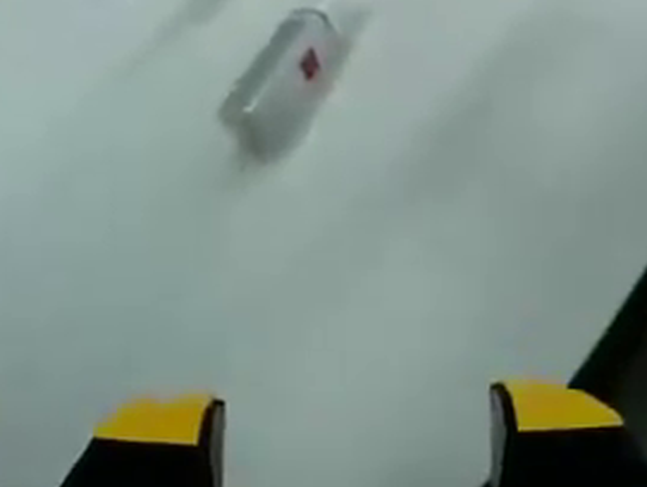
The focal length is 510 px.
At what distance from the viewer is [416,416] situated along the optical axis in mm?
171

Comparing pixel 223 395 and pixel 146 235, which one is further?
pixel 146 235

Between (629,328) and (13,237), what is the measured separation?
1.178 ft

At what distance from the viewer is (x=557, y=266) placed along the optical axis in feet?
0.583

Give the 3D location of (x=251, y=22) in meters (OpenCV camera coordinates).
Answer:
(-0.053, -0.155, 0.334)

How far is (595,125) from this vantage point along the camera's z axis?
19.9 cm

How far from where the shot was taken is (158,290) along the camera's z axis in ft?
0.787

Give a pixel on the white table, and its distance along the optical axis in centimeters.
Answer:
[538,63], 22.7 centimeters

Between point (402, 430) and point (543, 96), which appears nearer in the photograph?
point (402, 430)

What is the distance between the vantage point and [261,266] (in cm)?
22.6

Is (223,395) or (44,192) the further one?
(44,192)

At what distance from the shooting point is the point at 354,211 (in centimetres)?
22.3

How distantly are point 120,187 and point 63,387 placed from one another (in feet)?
0.410

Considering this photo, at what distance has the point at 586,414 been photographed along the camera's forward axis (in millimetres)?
83

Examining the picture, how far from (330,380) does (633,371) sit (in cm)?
11.1

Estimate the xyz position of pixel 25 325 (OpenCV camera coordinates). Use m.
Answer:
(-0.175, 0.055, 0.261)

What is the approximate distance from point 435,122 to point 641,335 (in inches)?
5.31

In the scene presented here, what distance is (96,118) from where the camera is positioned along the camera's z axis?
0.343 m

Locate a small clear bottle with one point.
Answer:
(282, 77)
